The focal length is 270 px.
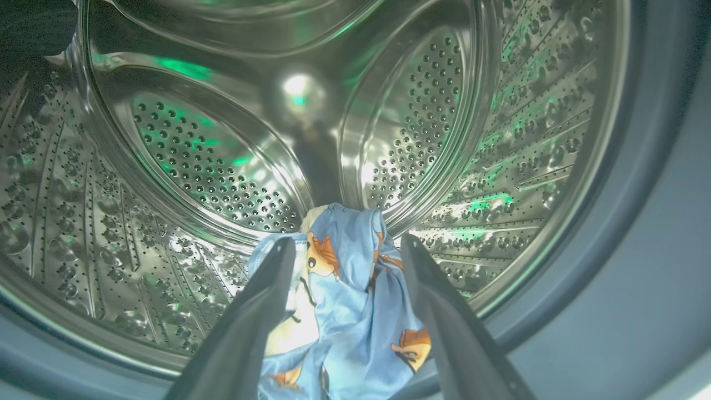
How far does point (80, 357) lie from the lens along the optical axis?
0.504ft

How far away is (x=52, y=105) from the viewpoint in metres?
0.221
